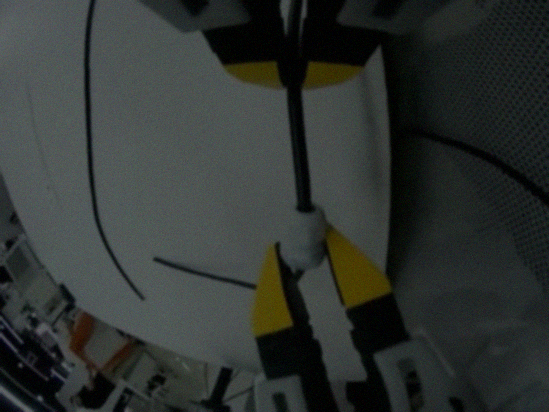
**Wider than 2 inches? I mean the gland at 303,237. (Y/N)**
N.

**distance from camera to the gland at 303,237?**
4.3 inches.

